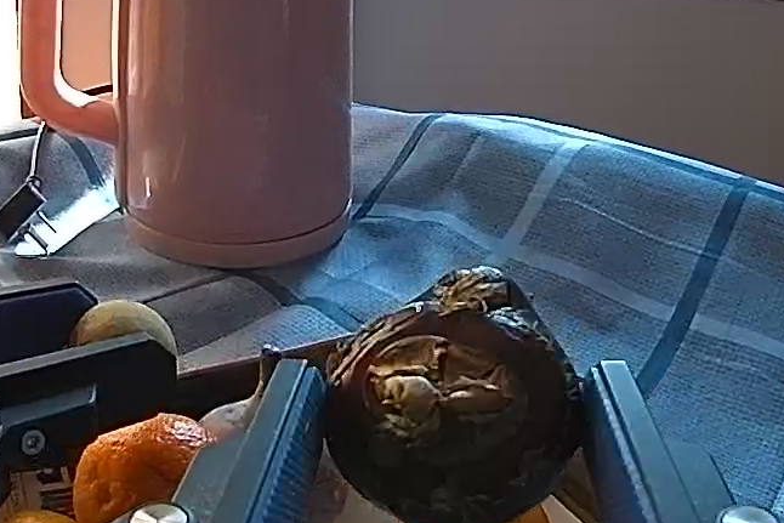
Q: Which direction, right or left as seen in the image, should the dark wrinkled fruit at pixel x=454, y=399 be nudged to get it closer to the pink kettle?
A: left
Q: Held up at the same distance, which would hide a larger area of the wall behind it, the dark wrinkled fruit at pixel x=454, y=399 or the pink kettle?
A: the pink kettle
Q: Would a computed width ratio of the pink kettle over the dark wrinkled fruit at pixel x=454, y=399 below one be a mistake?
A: yes
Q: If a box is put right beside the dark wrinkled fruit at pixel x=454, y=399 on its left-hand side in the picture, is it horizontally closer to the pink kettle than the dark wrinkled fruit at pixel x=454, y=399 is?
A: yes
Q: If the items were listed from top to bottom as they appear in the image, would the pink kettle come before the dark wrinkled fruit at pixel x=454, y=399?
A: yes
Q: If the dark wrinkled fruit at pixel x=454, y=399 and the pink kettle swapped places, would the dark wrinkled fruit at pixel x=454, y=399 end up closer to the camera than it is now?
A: no
